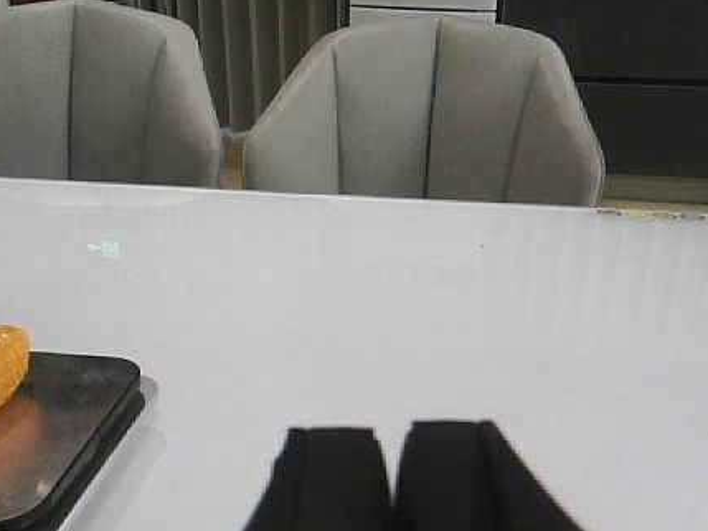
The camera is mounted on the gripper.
camera to the surface at (73, 27) distance pls
No need to be exact. Tell me briefly.

About 1222 mm.

The surface at (649, 432) and the surface at (9, 441): which one is nearer to the camera? Tell me briefly.

The surface at (9, 441) is closer to the camera.

Checking: how far is the surface at (431, 315) from my camera right now? No need to be exact. Tell me briefly.

Roughly 621 mm from the viewpoint.

which is deeper the surface at (649, 451) or the surface at (570, 221)
Tell me briefly.

The surface at (570, 221), it's more distant.

How far is the surface at (649, 451) from the surface at (649, 432)? No need to be exact. Tell me briefly.

Straight line: 20 mm.

Quick one: depth of the surface at (170, 467)? No need to be exact. Tell me briefly.

Around 440 mm.

Compute the norm of the vector from the surface at (570, 221) to the surface at (9, 441). No need to be exact. Tell me briefly.

Around 592 mm, point to point.

